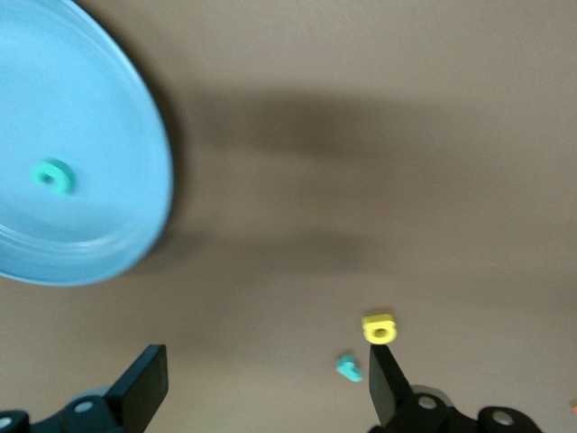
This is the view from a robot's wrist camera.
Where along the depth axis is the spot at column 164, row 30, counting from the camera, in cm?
20 centimeters

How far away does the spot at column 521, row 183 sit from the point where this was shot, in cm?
23 centimeters

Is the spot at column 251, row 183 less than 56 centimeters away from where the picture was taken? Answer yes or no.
Yes

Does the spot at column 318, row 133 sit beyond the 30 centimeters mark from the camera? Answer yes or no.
No

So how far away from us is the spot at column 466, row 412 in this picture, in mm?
333 millimeters

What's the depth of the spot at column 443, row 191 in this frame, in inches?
9 inches

